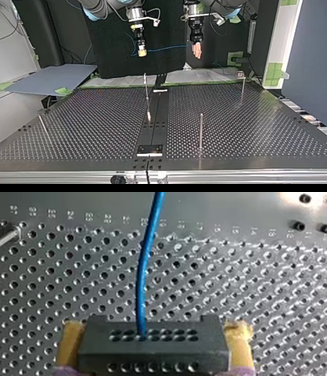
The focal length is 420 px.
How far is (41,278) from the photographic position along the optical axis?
467 mm

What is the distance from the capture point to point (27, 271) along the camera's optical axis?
460 mm

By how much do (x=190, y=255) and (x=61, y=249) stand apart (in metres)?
0.14

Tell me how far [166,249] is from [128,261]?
45 millimetres

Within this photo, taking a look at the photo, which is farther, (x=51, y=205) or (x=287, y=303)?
(x=287, y=303)

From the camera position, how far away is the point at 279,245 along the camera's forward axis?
1.529 ft

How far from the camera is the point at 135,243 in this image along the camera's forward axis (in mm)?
455

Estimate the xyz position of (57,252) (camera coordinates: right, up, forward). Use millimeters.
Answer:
(-117, 35, 455)

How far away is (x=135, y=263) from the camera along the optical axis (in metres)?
0.46

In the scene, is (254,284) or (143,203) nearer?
(143,203)

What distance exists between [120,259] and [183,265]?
72 millimetres

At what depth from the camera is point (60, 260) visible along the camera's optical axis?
1.503 ft

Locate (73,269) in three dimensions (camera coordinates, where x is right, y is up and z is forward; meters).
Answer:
(-0.100, 0.015, 0.462)

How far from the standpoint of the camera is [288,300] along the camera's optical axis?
0.49 m

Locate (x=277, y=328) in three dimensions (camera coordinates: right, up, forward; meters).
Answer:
(0.134, -0.052, 0.497)

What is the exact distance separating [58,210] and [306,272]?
283mm

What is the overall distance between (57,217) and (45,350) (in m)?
0.16

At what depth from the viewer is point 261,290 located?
481 mm

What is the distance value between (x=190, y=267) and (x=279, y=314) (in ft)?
0.39

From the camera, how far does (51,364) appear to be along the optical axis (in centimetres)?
49.9

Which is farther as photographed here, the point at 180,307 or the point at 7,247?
the point at 180,307
